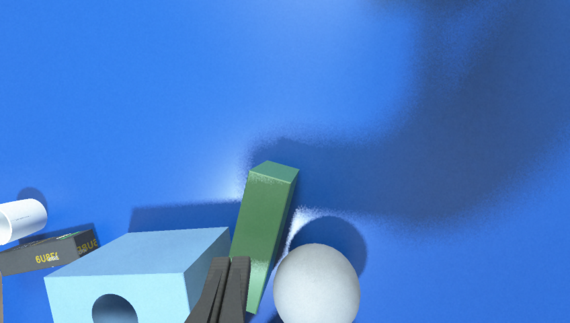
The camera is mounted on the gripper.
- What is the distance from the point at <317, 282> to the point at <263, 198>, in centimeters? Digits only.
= 7
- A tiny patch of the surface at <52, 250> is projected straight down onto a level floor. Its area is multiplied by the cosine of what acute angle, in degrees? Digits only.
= 0
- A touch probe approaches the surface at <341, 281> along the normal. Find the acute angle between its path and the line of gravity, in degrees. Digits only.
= 52
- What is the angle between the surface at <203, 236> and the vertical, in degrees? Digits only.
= 0
